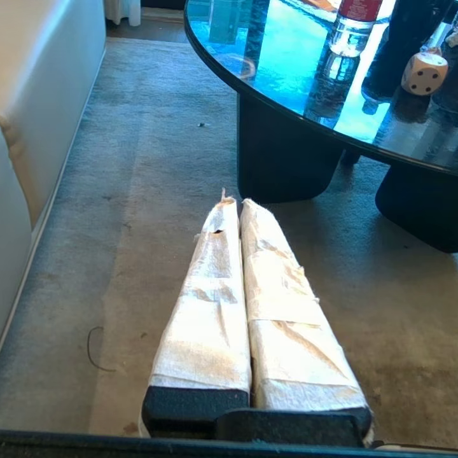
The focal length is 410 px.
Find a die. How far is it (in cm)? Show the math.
Location: (425, 70)
Opposite edges: (406, 67), (443, 81)
Size in the image = sqrt((443 - 406)**2 + (81 - 67)**2) = 40 px
Actual size ~ 5.8 cm
Depth = focal length * actual size / size in the image = 410 * 5.8 / 40 = 59.5 cm
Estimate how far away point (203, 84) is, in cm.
145.6
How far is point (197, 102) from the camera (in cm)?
137.8
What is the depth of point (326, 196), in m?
1.112
